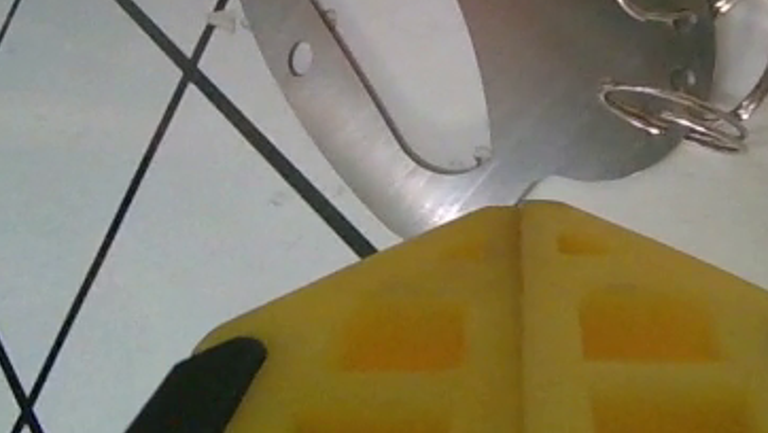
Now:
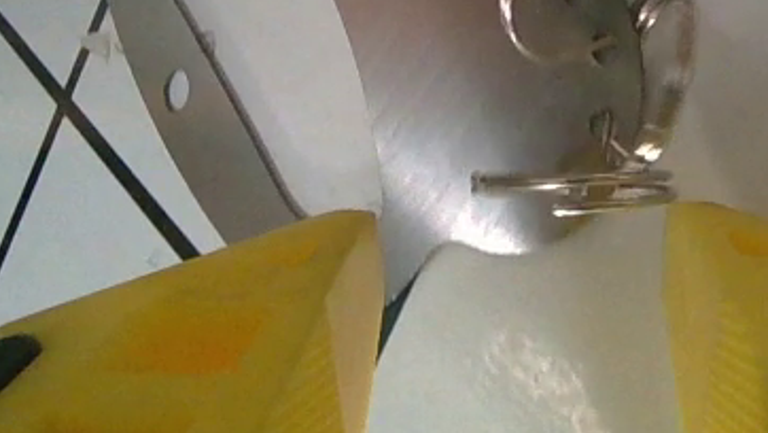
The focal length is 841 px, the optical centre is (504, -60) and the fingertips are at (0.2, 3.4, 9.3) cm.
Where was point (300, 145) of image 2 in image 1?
[415, 102]
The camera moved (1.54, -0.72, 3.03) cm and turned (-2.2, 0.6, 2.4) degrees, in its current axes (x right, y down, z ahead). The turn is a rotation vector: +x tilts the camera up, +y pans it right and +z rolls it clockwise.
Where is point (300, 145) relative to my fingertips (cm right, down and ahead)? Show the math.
In image 1: (415, 102)
Lens distortion: small
With the camera's turn undone = (415, 102) rotated by (2.2, -0.6, -2.4) degrees = (413, 73)
Shift in x = 413 − 300 = 113 px
Pixels from centre = 413 − 504 = -91 px
Depth = (focal length × move right − pixels from centre × move ahead) ÷ shift = (841 × 1.54 − (-91) × 3.03) ÷ 113 = (1295.14 − (-275.73)) ÷ 113 = 1570.87 ÷ 113 = 13.9 cm
Right of the camera = (x − centre x) × depth ÷ focal length = (300 − 504) × 13.9 ÷ 841 = -3.4 cm
Down from the camera = (y − centre y) × depth ÷ focal length = (145 − (-60)) × 13.9 ÷ 841 = 3.4 cm
Offset = (right, down, depth) − fingertips = (-3.4, 3.4, 13.9) − (0.2, 3.4, 9.3) = (-3.6, 0.0, 4.6) cm
Between the fingers? no
